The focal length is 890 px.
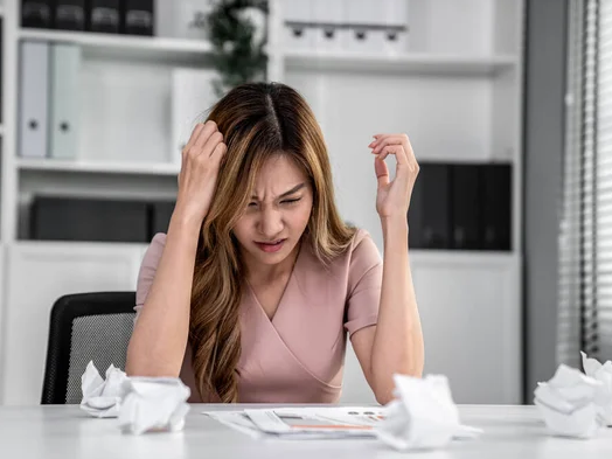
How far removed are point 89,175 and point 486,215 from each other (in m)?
1.38

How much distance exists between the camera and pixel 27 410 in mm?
1157

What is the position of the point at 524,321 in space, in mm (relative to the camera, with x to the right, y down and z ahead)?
(761, 321, 3093)

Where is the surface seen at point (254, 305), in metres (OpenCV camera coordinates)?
(-0.10, 0.14, 1.65)

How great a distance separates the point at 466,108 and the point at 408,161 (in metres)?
1.81

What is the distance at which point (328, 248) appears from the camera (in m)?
1.68

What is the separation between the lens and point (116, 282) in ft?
9.41

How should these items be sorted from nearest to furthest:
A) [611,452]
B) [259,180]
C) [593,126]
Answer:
[611,452], [259,180], [593,126]

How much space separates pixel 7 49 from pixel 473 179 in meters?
1.59

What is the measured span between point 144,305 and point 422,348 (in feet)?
1.61

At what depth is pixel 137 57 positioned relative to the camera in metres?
3.09

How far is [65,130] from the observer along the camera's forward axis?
9.40 ft

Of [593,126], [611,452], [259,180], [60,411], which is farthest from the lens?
[593,126]

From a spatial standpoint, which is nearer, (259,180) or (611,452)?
(611,452)

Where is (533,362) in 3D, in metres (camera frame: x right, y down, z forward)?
(0.77, 0.45, 3.03)

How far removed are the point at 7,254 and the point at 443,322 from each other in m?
1.45

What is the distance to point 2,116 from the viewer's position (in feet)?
9.33

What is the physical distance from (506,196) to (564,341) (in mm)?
529

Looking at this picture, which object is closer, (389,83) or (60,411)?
(60,411)

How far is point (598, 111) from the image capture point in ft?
9.13

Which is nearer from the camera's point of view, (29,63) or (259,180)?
(259,180)

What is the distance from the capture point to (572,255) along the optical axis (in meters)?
2.88

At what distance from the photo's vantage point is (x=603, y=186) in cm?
272
